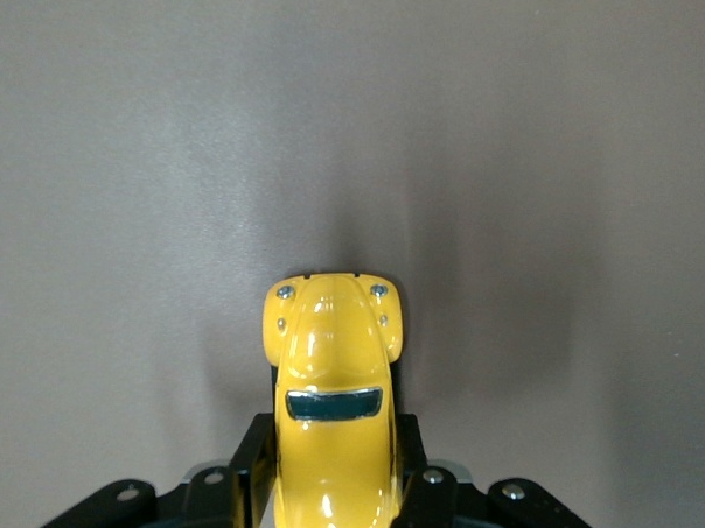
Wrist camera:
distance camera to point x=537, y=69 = 169 mm.
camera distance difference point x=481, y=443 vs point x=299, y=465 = 42 mm.
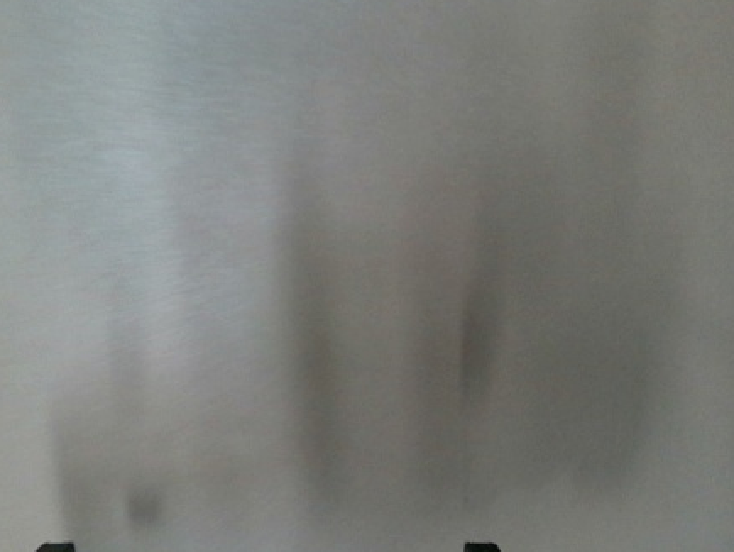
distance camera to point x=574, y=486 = 187 mm.
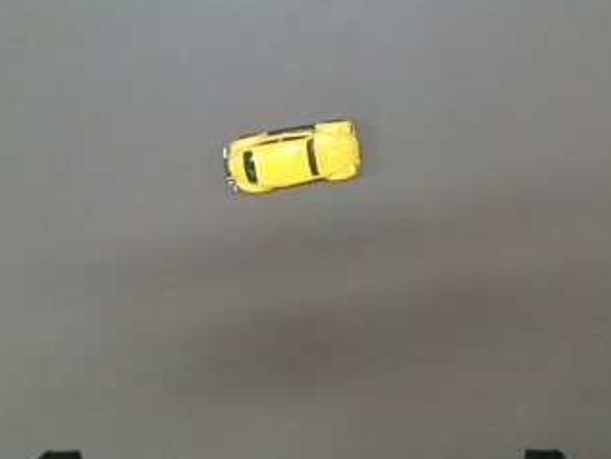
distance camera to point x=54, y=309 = 658 mm.
